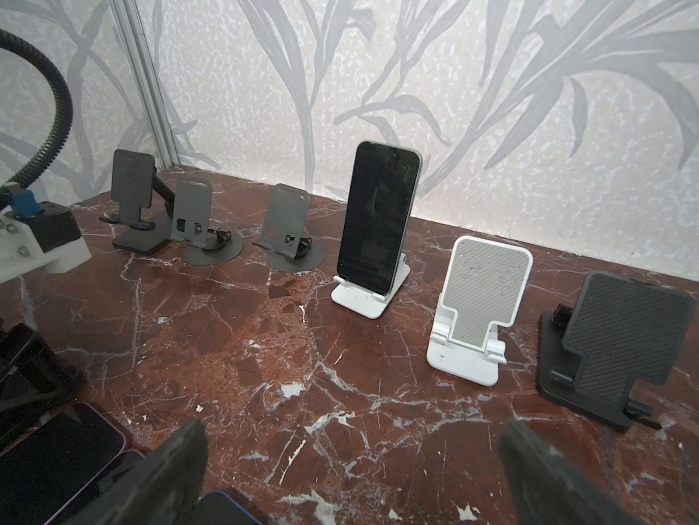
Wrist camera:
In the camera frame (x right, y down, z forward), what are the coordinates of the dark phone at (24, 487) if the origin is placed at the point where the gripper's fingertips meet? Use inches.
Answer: (-8.9, 3.6, 4.2)
